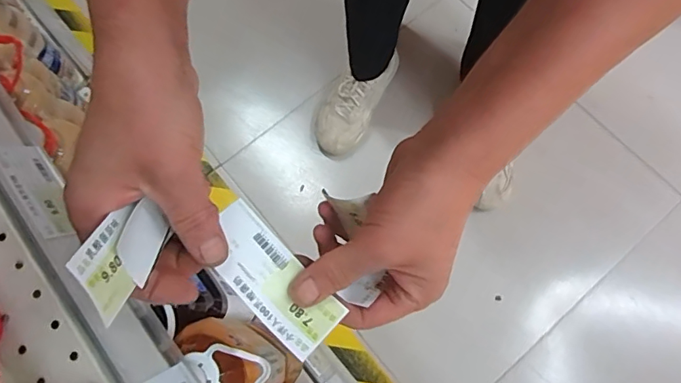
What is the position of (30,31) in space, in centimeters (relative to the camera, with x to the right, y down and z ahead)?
(-45.0, -23.3, 71.1)

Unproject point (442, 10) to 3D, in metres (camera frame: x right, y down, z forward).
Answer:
(0.209, -0.369, 1.001)

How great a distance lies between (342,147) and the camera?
34.86 inches

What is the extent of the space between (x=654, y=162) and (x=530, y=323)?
1.266 feet

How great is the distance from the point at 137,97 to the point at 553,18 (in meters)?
0.21

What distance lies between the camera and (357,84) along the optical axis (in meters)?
0.87

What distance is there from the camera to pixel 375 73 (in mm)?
855

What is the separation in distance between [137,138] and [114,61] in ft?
0.12

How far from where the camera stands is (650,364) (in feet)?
4.32

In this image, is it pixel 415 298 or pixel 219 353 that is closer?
pixel 415 298

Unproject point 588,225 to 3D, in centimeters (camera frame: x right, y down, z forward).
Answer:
(46.1, 6.3, 90.9)

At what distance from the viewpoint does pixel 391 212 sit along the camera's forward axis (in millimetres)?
254

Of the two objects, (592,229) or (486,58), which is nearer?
(486,58)

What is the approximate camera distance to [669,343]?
1.33 metres

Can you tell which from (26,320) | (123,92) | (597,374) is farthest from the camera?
(597,374)

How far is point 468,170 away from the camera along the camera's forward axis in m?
0.25

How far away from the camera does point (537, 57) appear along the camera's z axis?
249 millimetres

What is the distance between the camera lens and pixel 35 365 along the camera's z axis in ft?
1.01

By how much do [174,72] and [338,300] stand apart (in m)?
0.15

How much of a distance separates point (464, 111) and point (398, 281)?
99 millimetres

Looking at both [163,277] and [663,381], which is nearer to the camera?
[163,277]

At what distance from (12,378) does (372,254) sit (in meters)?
0.24

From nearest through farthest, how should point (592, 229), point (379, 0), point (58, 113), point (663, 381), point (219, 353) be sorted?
point (219, 353), point (58, 113), point (379, 0), point (592, 229), point (663, 381)
